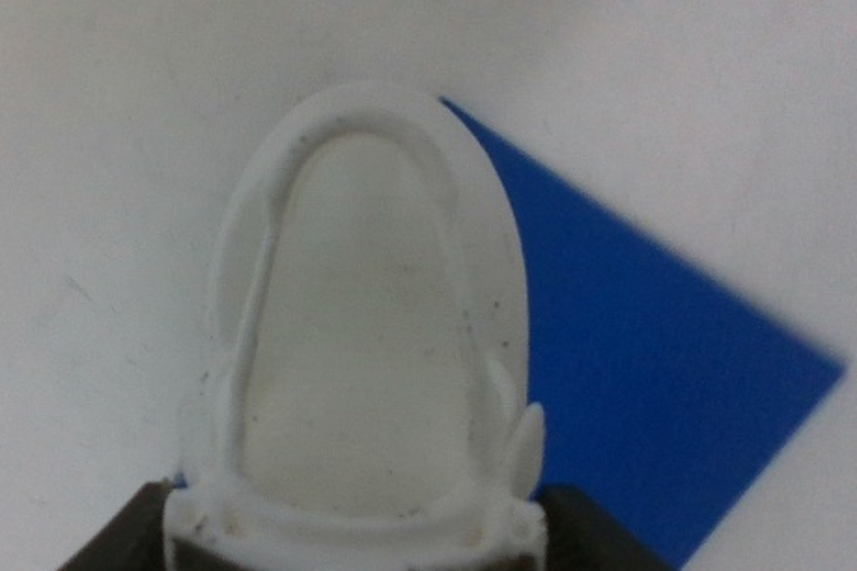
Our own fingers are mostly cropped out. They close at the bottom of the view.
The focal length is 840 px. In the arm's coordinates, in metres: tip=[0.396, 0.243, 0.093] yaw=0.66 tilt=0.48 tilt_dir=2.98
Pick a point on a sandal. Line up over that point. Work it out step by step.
Sandal: pixel (350, 403)
Going straight down, the gripper lands at: (351, 559)
Offset right in the image ≈ -0.010 m
Offset up in the image ≈ 0.019 m
Image right, in the arm's axes = (cos(yaw), sin(yaw)) = (cos(0.66), sin(0.66)) = (0.790, 0.613)
Image up, in the arm's axes = (-sin(yaw), cos(yaw)) = (-0.613, 0.790)
Move = offset right · image right + offset up · image up = -0.010 · (0.790, 0.613) + 0.019 · (-0.613, 0.790) = (-0.020, 0.009) m
Goal = tip + move = (0.396, 0.243) + (-0.020, 0.009) = (0.376, 0.252) m
Length of the move = √((-0.020)² + 0.009²) = 0.022 m
Lined up already (within 0.02 m)? 0.022 ≥ 0.02, so no
